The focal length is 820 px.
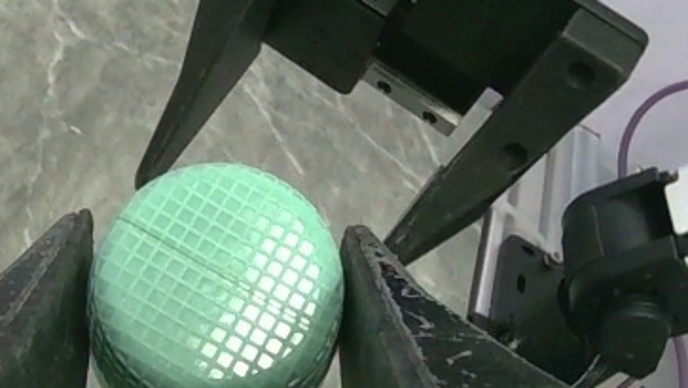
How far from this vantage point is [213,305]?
0.380ft

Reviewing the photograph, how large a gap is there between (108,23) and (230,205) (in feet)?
1.594

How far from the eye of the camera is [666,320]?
440 mm

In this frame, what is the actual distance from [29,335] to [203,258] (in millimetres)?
32

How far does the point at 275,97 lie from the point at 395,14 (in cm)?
33.5

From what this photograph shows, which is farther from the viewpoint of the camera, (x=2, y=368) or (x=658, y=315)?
(x=658, y=315)

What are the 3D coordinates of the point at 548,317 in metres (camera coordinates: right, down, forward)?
(0.120, 0.072, 0.506)

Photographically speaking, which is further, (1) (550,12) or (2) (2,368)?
(1) (550,12)

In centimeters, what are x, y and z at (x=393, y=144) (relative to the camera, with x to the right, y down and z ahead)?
(3.6, -3.8, 63.2)

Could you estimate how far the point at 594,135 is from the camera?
0.771 metres

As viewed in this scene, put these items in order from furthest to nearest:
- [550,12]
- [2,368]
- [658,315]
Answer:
[658,315] > [550,12] > [2,368]

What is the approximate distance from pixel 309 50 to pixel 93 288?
19.2cm

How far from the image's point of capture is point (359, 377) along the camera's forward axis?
0.390 feet

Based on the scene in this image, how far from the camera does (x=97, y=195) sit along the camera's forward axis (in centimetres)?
47.2

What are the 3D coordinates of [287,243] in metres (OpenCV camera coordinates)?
(-0.009, 0.007, 0.121)

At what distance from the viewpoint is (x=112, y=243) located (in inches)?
4.72

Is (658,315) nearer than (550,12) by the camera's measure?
No

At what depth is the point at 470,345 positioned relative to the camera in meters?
0.095

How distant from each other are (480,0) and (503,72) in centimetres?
2.6

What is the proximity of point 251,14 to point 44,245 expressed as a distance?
0.153m

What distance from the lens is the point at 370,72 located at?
0.993 feet

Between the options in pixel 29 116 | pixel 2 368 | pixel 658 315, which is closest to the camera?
pixel 2 368

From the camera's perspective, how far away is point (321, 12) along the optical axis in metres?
0.280
